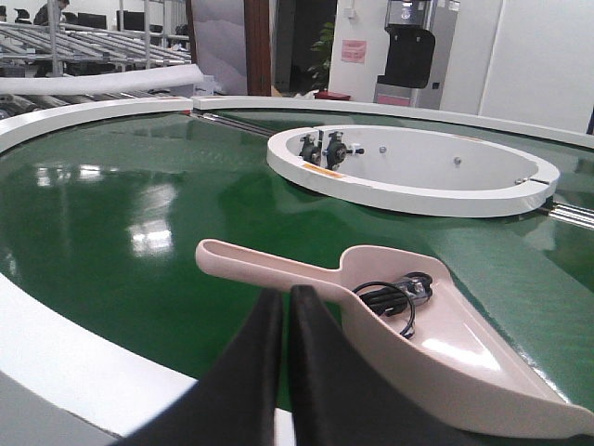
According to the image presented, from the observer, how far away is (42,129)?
998 mm

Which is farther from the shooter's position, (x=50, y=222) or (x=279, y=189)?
(x=279, y=189)

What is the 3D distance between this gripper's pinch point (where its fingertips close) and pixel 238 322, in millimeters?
306

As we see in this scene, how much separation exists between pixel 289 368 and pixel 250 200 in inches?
24.54

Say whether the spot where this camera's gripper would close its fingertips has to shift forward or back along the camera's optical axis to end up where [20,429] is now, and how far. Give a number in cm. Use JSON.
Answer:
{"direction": "forward", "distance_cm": 15.6}

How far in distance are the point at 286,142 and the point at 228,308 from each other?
1.927 feet

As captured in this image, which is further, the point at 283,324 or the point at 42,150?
the point at 42,150

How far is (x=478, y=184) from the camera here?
1.147m

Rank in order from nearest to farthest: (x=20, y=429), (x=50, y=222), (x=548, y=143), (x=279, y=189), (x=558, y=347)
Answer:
(x=20, y=429) < (x=558, y=347) < (x=50, y=222) < (x=279, y=189) < (x=548, y=143)

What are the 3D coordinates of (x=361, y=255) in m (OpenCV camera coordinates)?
(0.078, 0.052, 0.456)

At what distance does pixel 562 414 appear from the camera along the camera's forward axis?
30.4cm

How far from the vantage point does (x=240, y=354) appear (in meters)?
0.084

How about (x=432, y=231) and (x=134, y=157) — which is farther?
(x=134, y=157)

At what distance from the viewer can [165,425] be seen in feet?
0.206

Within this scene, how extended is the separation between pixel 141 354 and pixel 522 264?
1.547 ft

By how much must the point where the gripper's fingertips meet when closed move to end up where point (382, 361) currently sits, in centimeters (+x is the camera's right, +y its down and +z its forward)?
(7.2, 8.4, 21.2)

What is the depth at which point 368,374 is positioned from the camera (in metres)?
0.078

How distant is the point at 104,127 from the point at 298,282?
938 millimetres

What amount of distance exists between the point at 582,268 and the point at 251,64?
67.39 inches

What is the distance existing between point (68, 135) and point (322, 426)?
1094 mm

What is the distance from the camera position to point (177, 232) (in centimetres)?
58.7

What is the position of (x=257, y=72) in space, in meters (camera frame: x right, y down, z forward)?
(-0.115, -0.590, 2.071)

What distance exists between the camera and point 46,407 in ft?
0.878

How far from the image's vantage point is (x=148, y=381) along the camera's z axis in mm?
286

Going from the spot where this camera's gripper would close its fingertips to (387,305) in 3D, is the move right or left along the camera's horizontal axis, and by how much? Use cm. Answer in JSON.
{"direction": "right", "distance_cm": 9.9}

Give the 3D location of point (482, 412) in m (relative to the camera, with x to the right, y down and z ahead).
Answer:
(0.132, 0.138, 0.306)

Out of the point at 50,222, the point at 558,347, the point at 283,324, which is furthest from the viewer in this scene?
the point at 50,222
